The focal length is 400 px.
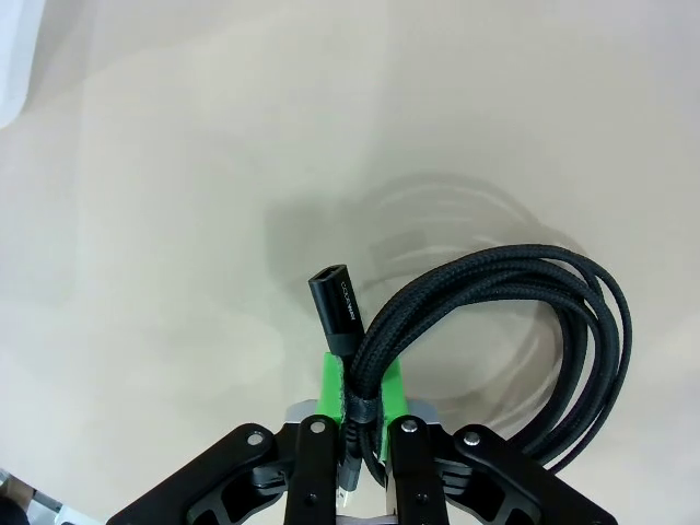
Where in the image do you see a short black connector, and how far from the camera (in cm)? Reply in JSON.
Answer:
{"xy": [336, 312], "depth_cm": 12.8}

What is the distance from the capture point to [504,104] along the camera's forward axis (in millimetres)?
128

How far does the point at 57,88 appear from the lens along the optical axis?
0.452ft

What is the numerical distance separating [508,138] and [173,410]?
0.216 meters

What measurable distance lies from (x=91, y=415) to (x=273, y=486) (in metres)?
0.199

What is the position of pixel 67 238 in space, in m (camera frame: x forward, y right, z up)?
(0.167, -0.145, 0.017)

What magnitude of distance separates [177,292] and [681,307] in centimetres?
24.9

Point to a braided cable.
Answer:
(524, 318)

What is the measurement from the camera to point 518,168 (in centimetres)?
13.7

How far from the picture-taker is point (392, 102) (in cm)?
13.3

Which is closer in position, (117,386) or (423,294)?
(423,294)

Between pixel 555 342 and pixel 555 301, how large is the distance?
3.2cm

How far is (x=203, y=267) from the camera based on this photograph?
0.541 ft

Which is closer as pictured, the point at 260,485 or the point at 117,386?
the point at 260,485

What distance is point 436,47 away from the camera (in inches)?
4.86

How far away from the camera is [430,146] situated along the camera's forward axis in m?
0.137

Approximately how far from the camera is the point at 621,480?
0.199 metres

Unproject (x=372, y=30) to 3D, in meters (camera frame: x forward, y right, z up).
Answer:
(0.123, 0.008, 0.087)

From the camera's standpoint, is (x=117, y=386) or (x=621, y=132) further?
(x=117, y=386)
